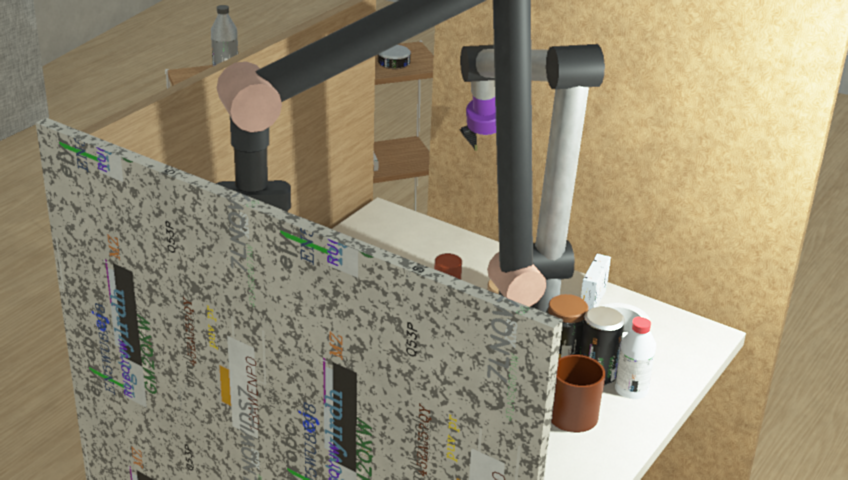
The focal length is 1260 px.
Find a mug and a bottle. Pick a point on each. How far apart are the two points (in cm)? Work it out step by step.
Mug: pixel (577, 393), depth ≈ 196.6 cm
Bottle: pixel (636, 360), depth ≈ 204.3 cm
Difference across the image ≈ 11.4 cm
Depth difference = 204.3 - 196.6 = 7.7 cm
Total distance = √(difference across the image² + depth difference²) = √(11.4² + 7.7²) = 13.8 cm
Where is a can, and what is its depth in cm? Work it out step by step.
Position in the image: (603, 338)
Edges: (581, 342), (620, 347)
Apparent size = √((620 - 581)² + (347 - 342)²) = 39 px
Actual size ≈ 6.3 cm
Distance = focal length × actual size / apparent size = 1260 × 6.3 / 39 = 203.5 cm
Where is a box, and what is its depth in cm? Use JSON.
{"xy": [595, 281], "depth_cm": 224.7}
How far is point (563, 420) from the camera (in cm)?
200.1
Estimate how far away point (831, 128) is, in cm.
499.3
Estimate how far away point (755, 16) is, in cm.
221.8
